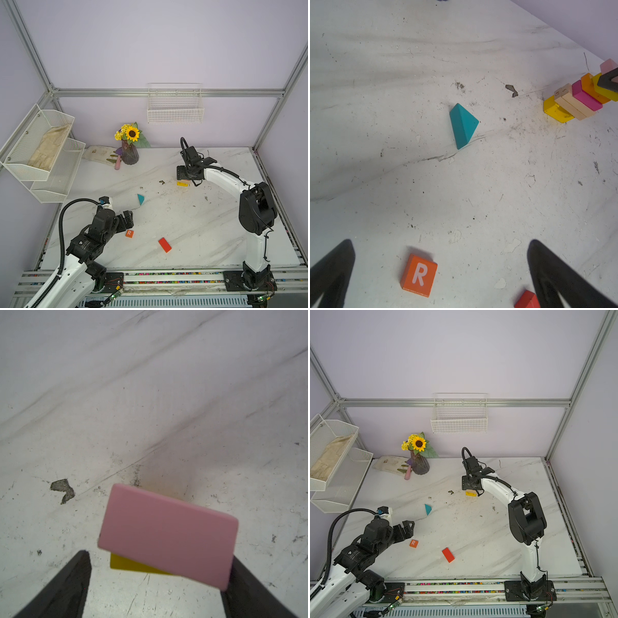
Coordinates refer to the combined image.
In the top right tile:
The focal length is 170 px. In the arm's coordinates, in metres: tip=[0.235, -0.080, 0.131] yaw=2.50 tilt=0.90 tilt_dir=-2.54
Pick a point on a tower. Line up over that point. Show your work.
Tower: at (579, 98)
Going straight down, the gripper lands at: (402, 237)
Error right in the image ≈ 0.294 m
Error up in the image ≈ 0.211 m
Image right, in the arm's axes = (cos(yaw), sin(yaw)) = (cos(2.50), sin(2.50)) = (-0.801, 0.598)
Image up, in the arm's axes = (-sin(yaw), cos(yaw)) = (-0.598, -0.801)
Move = error right × image right + error up × image up = 0.294 × (-0.801, 0.598) + 0.211 × (-0.598, -0.801) = (-0.362, 0.007) m
New position = tip + move = (0.235, -0.080) + (-0.362, 0.007) = (-0.127, -0.073) m
Distance to move = √((-0.362)² + 0.007²) = 0.362 m
Lined up before moving (within 0.02 m)? 0.362 ≥ 0.02, so no
